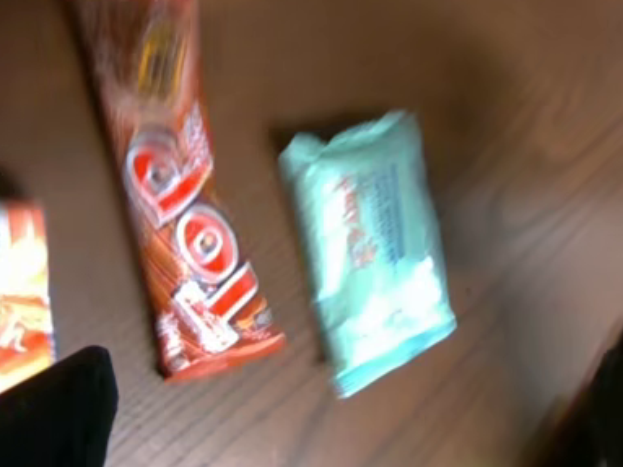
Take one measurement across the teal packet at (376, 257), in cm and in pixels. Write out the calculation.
Real size ≈ 12.9 cm
Opposite edges: (345, 131), (402, 363)
Apparent size = √((402 − 345)² + (363 − 131)²) = 239 px
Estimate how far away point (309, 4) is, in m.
0.253
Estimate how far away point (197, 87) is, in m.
0.196
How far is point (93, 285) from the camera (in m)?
0.190
